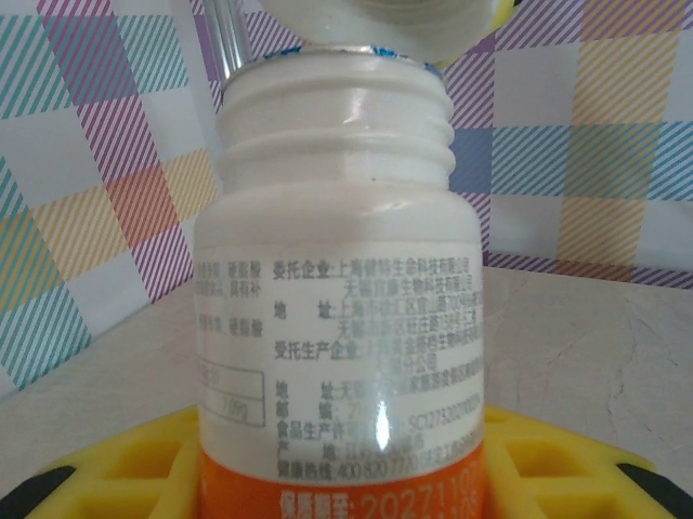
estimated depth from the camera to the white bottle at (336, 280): 5.0 centimeters
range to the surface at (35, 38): 43.1 centimeters
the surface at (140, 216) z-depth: 55.3 centimeters
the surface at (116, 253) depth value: 52.7 centimeters
